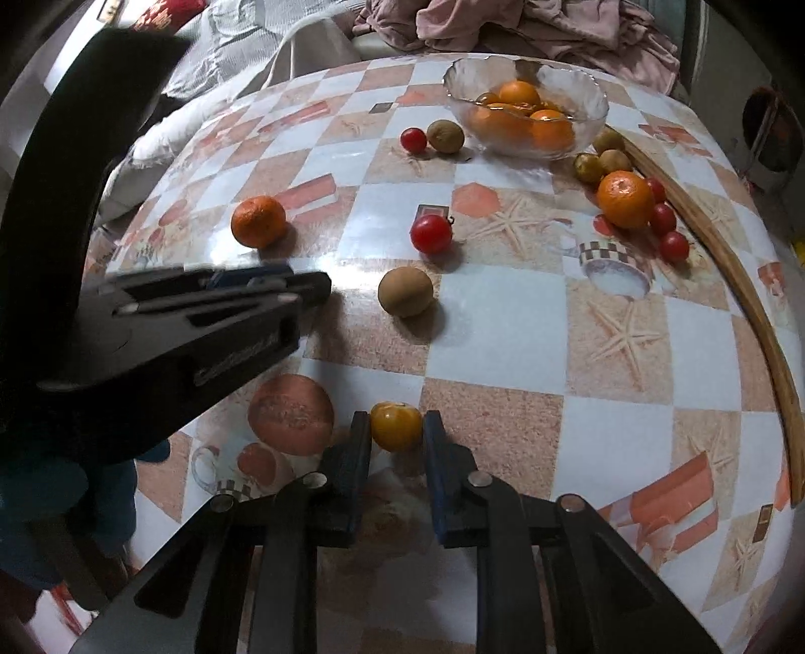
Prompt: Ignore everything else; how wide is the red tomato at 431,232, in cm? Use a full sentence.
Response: The true width of the red tomato at 431,232 is 2.2 centimetres.

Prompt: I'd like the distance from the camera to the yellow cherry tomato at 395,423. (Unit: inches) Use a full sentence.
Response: The depth of the yellow cherry tomato at 395,423 is 4.4 inches.

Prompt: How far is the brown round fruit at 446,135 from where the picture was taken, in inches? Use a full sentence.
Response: In this image, the depth of the brown round fruit at 446,135 is roughly 6.9 inches.

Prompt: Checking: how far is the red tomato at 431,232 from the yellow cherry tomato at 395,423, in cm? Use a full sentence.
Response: Between the red tomato at 431,232 and the yellow cherry tomato at 395,423, the distance is 9.5 centimetres.

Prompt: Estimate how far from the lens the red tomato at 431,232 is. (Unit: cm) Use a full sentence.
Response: The z-distance from the camera to the red tomato at 431,232 is 14.9 centimetres.

